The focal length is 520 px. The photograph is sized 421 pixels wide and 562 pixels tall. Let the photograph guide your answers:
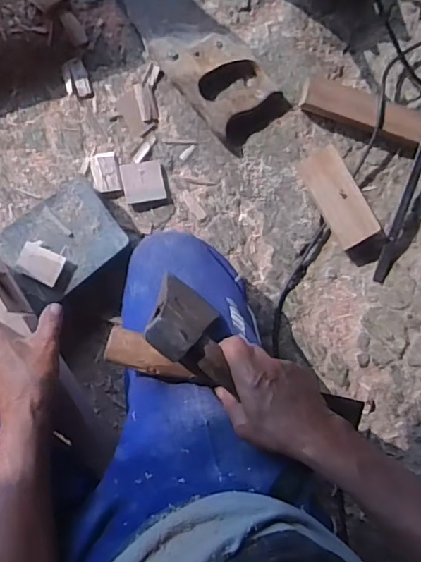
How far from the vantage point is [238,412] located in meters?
0.52

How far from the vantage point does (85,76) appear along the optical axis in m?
0.76

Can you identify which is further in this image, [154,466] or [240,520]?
[154,466]

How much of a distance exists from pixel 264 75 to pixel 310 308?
13.75 inches

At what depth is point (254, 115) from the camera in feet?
2.57

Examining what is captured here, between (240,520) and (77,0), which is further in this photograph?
(77,0)

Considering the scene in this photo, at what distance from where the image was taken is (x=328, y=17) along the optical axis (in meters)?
0.81

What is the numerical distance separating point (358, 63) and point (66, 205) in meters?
0.49

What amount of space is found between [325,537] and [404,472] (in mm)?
94

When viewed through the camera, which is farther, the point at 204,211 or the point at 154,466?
the point at 204,211

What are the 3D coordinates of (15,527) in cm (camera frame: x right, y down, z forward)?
(-16.2, 20.5, 41.8)

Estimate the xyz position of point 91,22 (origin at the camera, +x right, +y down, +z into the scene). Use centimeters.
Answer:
(-17.2, -37.0, 77.2)

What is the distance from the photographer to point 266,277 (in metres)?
0.80

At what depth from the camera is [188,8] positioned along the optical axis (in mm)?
779

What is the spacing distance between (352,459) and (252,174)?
462 mm

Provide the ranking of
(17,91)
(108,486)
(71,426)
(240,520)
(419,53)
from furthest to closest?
1. (419,53)
2. (17,91)
3. (71,426)
4. (108,486)
5. (240,520)

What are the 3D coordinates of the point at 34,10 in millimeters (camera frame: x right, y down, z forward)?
(-250, -384, 762)

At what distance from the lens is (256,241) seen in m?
0.81

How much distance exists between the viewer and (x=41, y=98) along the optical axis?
0.76m

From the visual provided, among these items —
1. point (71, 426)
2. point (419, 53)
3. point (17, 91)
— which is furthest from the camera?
point (419, 53)

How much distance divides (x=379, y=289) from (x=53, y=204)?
0.50 m

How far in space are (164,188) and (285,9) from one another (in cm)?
32.1

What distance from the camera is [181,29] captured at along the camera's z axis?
76.9cm
